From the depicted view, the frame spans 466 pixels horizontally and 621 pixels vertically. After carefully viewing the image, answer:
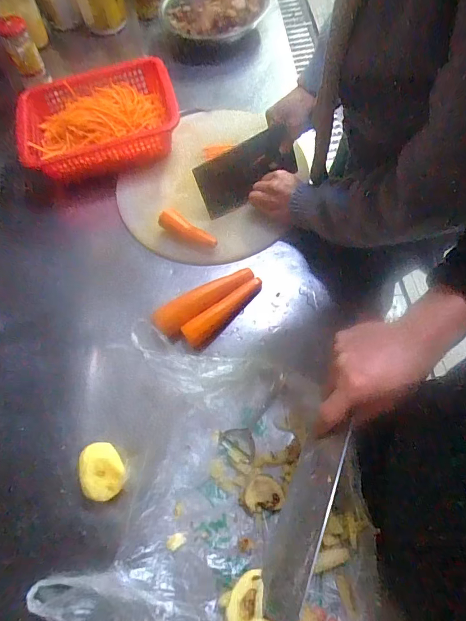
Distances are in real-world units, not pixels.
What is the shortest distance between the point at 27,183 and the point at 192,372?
44.7 centimetres

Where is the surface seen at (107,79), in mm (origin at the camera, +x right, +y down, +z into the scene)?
(-241, -444, 753)

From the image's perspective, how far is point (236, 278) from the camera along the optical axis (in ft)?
2.12

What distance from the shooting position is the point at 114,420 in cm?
58.4

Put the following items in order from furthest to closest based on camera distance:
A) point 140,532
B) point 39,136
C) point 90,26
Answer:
point 90,26
point 39,136
point 140,532

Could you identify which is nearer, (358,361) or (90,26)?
(358,361)

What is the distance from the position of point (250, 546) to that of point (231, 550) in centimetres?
2.5

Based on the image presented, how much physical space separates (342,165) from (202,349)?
344mm

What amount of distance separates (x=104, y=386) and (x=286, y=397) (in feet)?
0.93

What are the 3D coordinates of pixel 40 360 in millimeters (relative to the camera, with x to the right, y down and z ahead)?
(-302, 78, 616)

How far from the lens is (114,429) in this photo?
57.6 centimetres

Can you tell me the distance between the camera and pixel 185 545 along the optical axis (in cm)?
50.2

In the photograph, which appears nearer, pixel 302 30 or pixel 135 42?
pixel 135 42

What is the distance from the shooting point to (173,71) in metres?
0.80

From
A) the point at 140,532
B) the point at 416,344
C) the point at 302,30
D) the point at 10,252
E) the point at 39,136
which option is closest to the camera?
the point at 416,344

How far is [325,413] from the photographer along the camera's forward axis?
0.36m

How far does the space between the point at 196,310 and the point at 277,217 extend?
206 mm

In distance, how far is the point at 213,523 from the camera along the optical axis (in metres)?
0.51

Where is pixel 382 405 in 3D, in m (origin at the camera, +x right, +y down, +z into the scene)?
(0.137, 0.087, 0.360)

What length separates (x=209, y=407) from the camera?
572mm

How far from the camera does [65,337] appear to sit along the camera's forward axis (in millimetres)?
634

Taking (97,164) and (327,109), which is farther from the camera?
(97,164)

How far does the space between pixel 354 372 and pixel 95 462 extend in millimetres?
362
